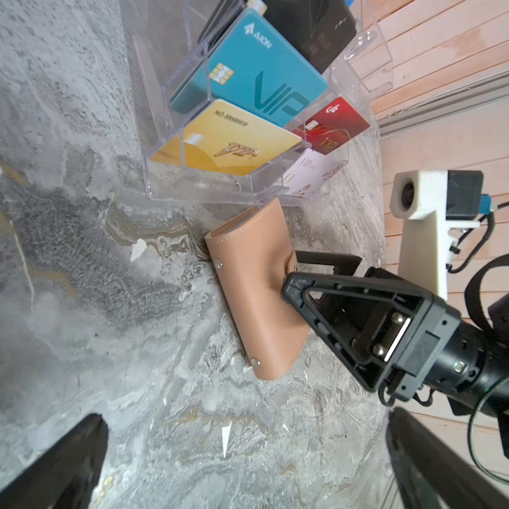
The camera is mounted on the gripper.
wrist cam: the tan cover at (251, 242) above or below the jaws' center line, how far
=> I'd say 1.7 cm up.
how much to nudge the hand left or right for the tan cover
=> Best guess: 0.6 cm right.
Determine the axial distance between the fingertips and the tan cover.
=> Roughly 10.6 cm ahead of the tips.
